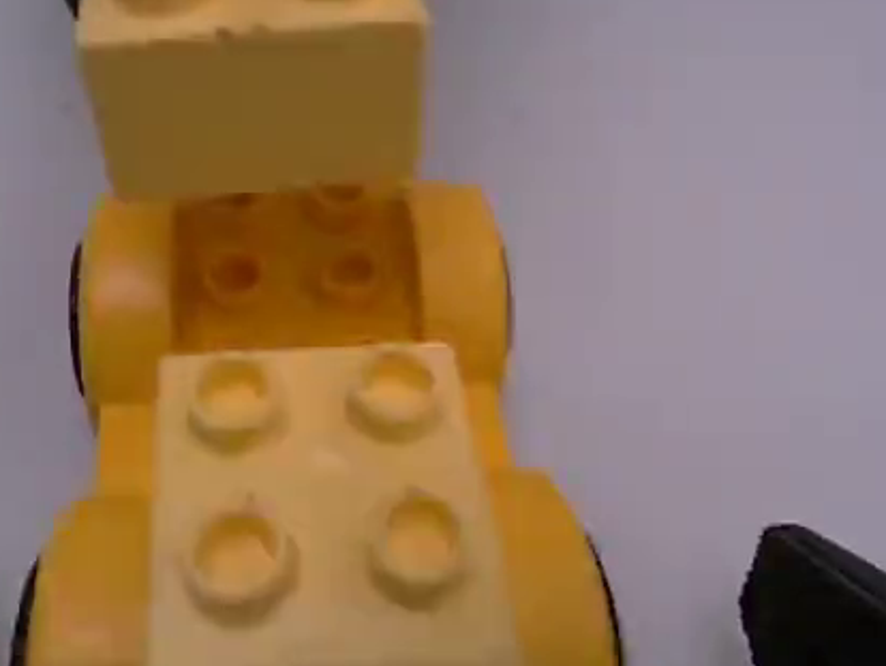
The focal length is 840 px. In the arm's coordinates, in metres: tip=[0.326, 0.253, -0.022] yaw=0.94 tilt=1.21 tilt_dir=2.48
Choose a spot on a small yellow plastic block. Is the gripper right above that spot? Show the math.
Small yellow plastic block: at (251, 16)
Where the gripper would land: (353, 579)
Gap right in the image ≈ -0.013 m
Gap up in the image ≈ 0.029 m
Image right, in the arm's axes = (cos(yaw), sin(yaw)) = (cos(0.94), sin(0.94)) = (0.590, 0.808)
Image up, in the arm's axes = (-sin(yaw), cos(yaw)) = (-0.808, 0.590)
Move = gap right × image right + gap up × image up = -0.013 × (0.590, 0.808) + 0.029 × (-0.808, 0.590) = (-0.031, 0.007) m
New position = tip + move = (0.326, 0.253) + (-0.031, 0.007) = (0.295, 0.260) m
Distance to move = √((-0.031)² + 0.007²) = 0.032 m
Lined up (within 0.02 m)? 0.032 ≥ 0.02, so no
